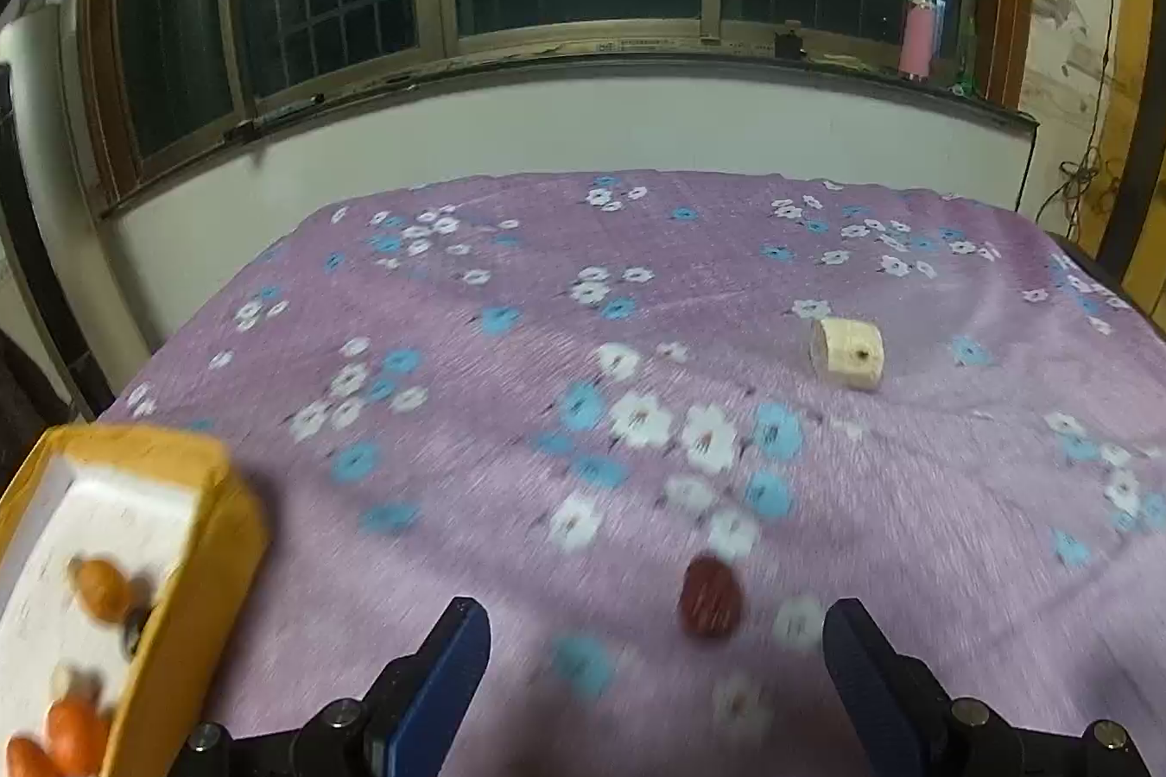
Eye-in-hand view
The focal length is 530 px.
Q: Measure the width of the dark red fruit from the image.
A: 20mm
Q: What's the straight distance from the spotted pale chunk near (847, 353) over to the cloth near (966, 483)?
A: 77mm
Q: Which one is farther, camera-wise: the spotted pale chunk or the cloth?
A: the spotted pale chunk
Q: Give the depth of the dark red fruit relative to the camera.
A: 153mm
